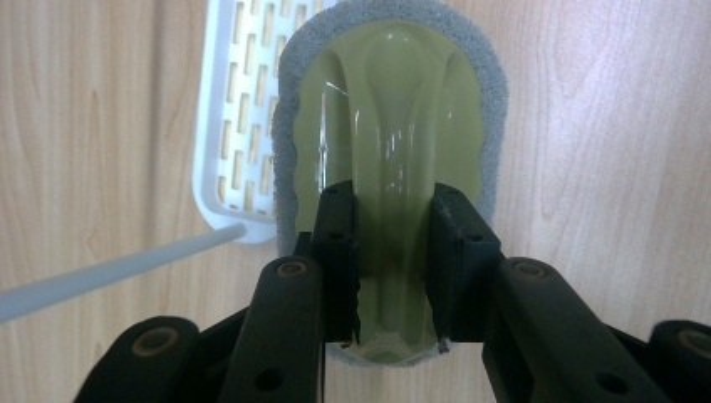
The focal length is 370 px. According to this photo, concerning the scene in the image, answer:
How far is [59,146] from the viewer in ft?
0.819

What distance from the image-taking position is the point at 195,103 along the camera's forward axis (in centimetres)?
22.2

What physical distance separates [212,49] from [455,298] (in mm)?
198

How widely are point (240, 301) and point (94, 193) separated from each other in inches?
4.98

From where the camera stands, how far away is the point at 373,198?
0.311ft

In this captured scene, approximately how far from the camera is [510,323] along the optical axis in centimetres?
6.5

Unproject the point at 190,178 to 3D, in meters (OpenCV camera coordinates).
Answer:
(-0.104, -0.015, 0.229)

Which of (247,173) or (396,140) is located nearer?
(396,140)

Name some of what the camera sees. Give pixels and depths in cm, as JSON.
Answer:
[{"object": "grey rod", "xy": [108, 272], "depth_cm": 11.8}, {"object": "white slotted rack", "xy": [238, 101], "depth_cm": 21.0}]

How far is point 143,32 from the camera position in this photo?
22.5 cm

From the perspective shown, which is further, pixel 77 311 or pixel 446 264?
pixel 77 311

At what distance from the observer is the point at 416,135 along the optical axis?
0.093 meters

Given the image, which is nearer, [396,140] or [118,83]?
[396,140]

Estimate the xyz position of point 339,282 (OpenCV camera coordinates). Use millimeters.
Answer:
(-3, 17, 78)

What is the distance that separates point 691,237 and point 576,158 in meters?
0.063

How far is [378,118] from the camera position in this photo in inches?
3.64

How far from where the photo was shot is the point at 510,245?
19.1cm

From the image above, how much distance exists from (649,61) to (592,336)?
0.568 feet
